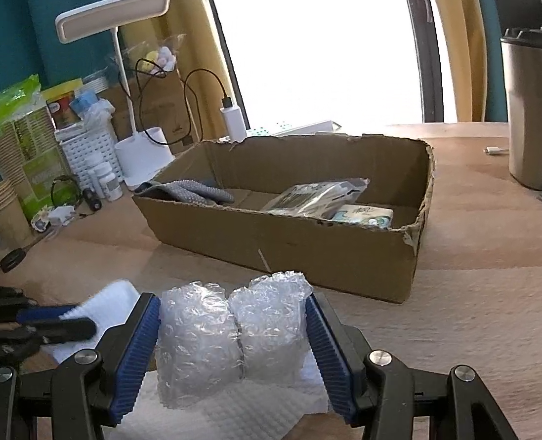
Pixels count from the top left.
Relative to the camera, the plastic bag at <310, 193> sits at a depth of 25.2 cm.
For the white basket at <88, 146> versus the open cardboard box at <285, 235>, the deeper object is the white basket.
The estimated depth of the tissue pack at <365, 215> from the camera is 22.9 cm.
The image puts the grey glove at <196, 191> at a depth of 28.7 cm.
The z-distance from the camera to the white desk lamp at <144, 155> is 48.5 cm.
